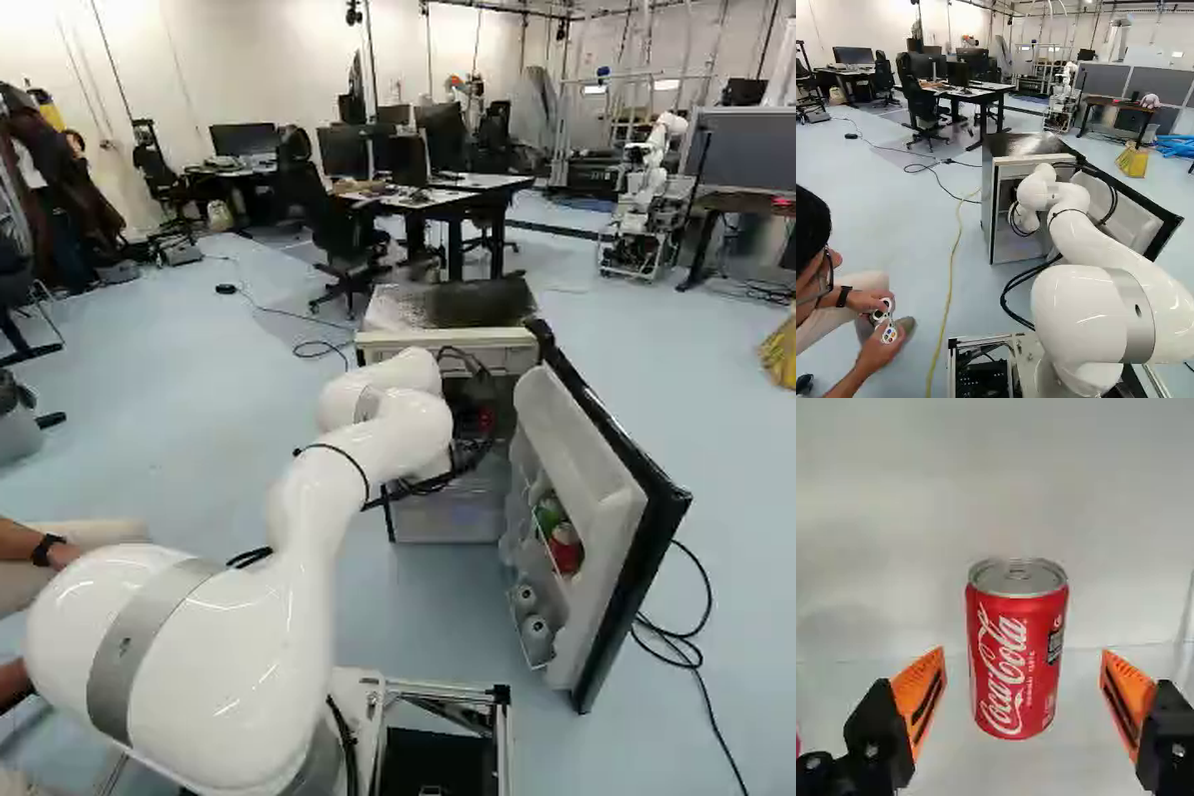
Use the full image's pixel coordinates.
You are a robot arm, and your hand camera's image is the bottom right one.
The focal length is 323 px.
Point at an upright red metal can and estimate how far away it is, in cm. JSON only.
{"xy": [1016, 650], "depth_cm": 16.9}
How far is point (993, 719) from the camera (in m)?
0.196
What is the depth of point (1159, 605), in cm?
31.0
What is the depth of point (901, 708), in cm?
13.6
